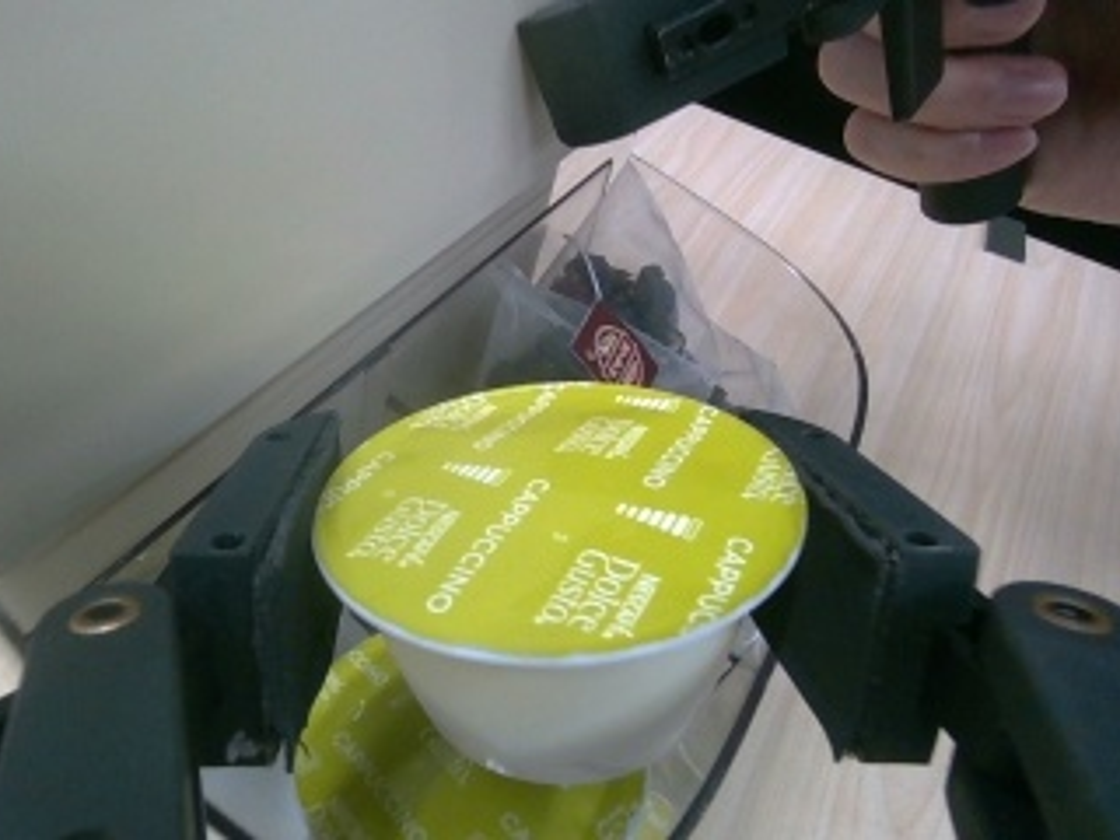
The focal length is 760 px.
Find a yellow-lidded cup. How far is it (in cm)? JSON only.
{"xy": [561, 523], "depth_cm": 7.6}
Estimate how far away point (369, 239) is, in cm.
11.9
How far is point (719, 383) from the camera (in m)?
0.18
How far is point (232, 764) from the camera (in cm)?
7.3
